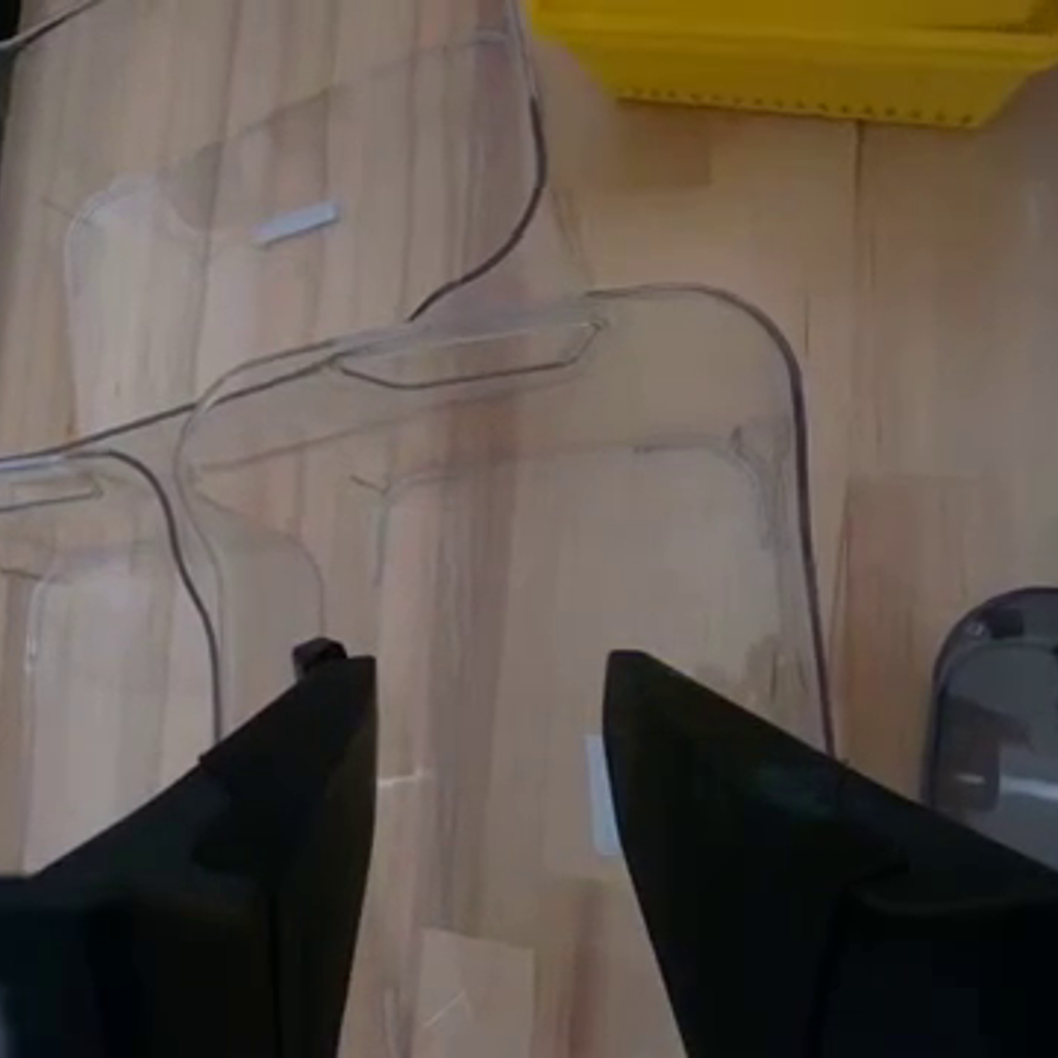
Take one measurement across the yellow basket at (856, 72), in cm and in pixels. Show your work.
Real size: about 13.4 cm
Opposite edges: (586, 64), (1050, 64)
Size in the image = 1050 - 586 = 464 px
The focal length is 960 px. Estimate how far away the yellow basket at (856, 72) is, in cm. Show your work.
Distance = focal length * real size / size in the image = 960 * 13.4 / 464 = 27.7 cm
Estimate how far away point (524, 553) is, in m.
0.34
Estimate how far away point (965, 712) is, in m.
0.28
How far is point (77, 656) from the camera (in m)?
0.40
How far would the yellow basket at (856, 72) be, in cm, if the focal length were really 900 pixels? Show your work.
Distance = focal length * real size / size in the image = 900 * 13.4 / 464 = 26.0 cm
